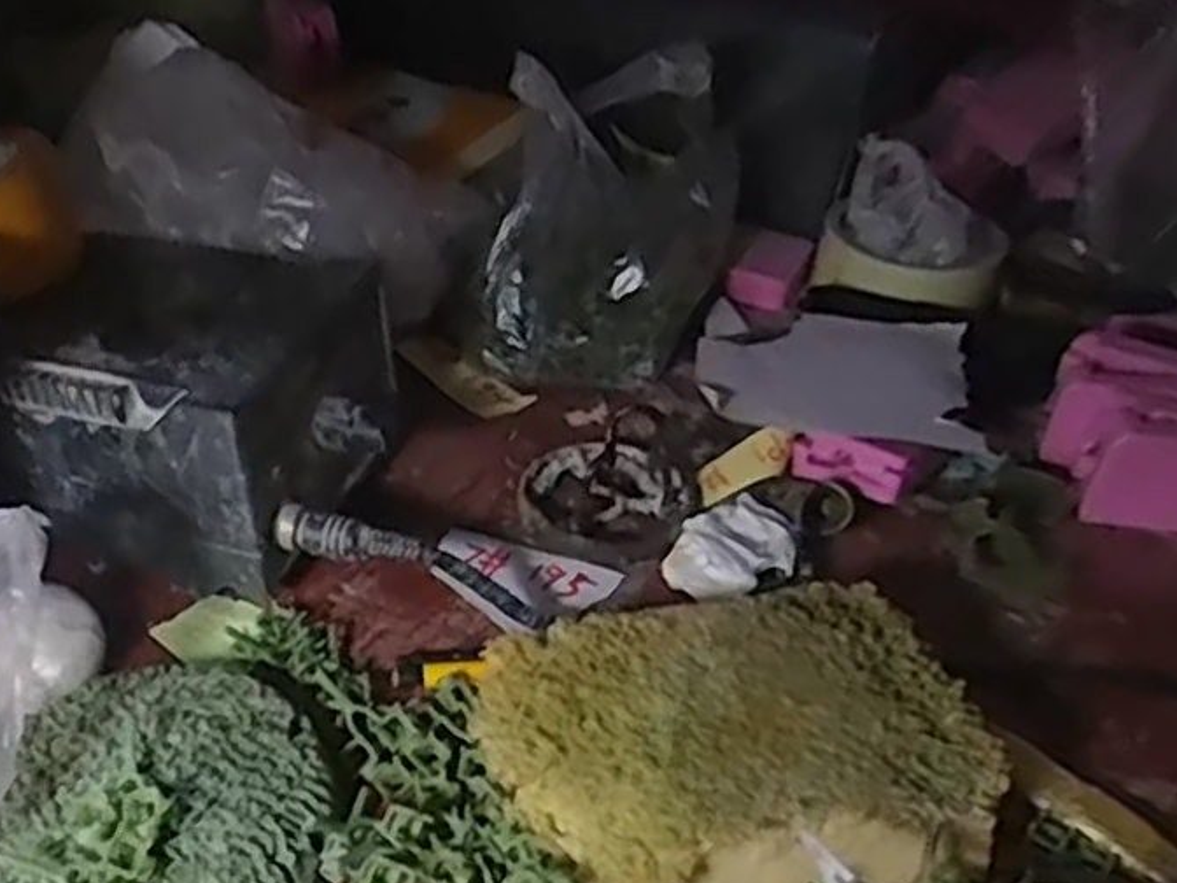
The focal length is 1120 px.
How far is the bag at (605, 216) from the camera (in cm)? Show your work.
Endpoints: (634, 58), (634, 389)
True size ≈ 15.5 cm
Size in the image = 389 - 58 = 331 px
Distance = focal length · true size / size in the image = 1120 · 15.5 / 331 = 52.4 cm
